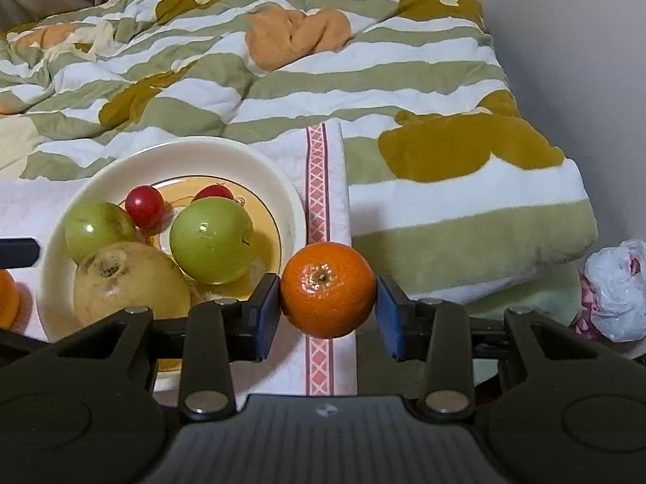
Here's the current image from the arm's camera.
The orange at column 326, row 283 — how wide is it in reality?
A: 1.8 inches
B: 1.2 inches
B

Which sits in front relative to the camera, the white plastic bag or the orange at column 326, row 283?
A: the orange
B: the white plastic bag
A

